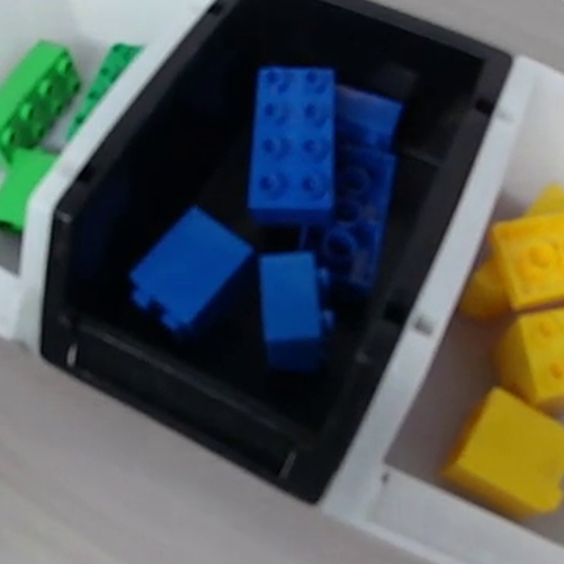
<question>Would tapping the yellow lego at x=514, y=456 from the right move it closer to the middle of the image?
(1) no
(2) yes</question>
<answer>2</answer>
<question>A horizontal line sweeps down the photo from the top edge. Which of the blue brick at x=292, y=141 or the yellow brick at x=549, y=357 does it touch first?
(1) the yellow brick
(2) the blue brick</question>
<answer>2</answer>
<question>Would sliding the blue brick at x=292, y=141 a little leftward in the image bring it nearer to the yellow brick at x=549, y=357?
(1) yes
(2) no</question>
<answer>2</answer>
<question>If the image were rotated 180 degrees, which side would the yellow brick at x=549, y=357 be on, right or left?
(1) right
(2) left</question>
<answer>2</answer>
<question>If you scanned the image starting at its left edge, which would you reach last, the blue brick at x=292, y=141 or the yellow lego at x=514, y=456?
(1) the blue brick
(2) the yellow lego</question>
<answer>2</answer>
